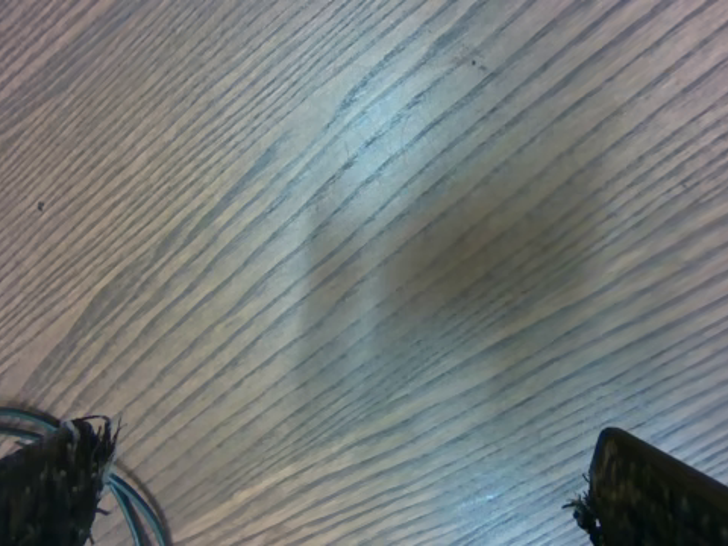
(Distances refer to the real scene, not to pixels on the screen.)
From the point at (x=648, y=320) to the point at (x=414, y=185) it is 0.107 m.
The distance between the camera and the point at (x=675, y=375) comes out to 0.199 m.
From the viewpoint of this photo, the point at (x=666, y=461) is 0.077 m away.
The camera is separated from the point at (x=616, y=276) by 0.195 m.
